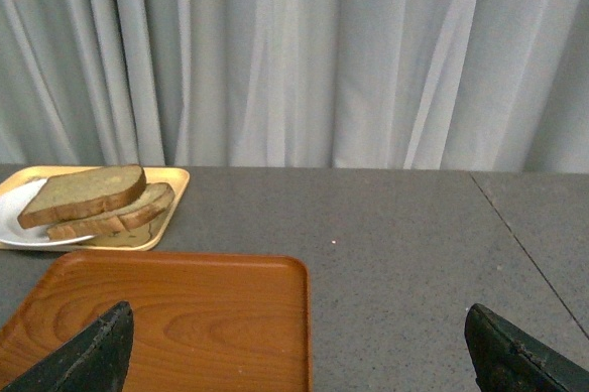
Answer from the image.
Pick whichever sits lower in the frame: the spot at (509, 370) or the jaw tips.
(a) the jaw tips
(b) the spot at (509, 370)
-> (b) the spot at (509, 370)
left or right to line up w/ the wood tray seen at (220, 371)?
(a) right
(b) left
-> (b) left
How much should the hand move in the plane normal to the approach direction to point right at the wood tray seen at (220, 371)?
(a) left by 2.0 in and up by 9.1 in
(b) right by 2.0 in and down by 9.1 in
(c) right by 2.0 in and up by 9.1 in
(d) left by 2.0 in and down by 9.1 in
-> (d) left by 2.0 in and down by 9.1 in
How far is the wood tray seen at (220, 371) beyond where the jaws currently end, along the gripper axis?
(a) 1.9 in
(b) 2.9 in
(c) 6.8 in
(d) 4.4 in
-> (c) 6.8 in
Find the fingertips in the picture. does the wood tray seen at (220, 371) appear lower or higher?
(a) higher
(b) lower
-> (b) lower
